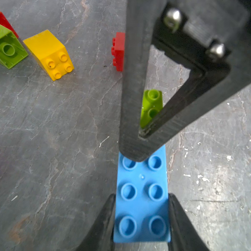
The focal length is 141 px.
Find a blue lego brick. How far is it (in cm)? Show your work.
Pixel: (141, 180)
Edges: (116, 194), (168, 193)
Apparent size = sqrt((168 - 116)**2 + (194 - 193)**2) = 52 px
Physical size ~ 3.1 cm
Depth = focal length * physical size / apparent size = 141 * 3.1 / 52 = 8.4 cm
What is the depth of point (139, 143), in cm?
7.7
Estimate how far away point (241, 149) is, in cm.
16.4
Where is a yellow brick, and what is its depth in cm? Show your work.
Pixel: (48, 53)
Edges: (38, 62), (63, 45)
Apparent size = sqrt((63 - 38)**2 + (62 - 45)**2) = 30 px
Physical size ~ 3.4 cm
Depth = focal length * physical size / apparent size = 141 * 3.4 / 30 = 16.0 cm
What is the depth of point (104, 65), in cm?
20.1
